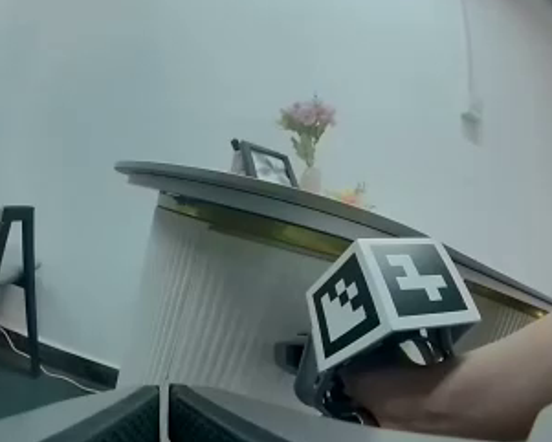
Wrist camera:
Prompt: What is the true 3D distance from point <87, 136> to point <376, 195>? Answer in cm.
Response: Looks like 97.5 centimeters.

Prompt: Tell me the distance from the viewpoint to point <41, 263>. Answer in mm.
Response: The depth is 701 millimeters.

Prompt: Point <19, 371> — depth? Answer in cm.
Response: Point <19, 371> sits about 62.7 centimeters away.

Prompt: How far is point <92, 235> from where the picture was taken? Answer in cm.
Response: 74.7 centimeters, roughly.

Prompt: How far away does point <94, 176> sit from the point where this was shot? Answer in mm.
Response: Looks like 745 millimeters.

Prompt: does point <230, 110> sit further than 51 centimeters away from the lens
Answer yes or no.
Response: yes

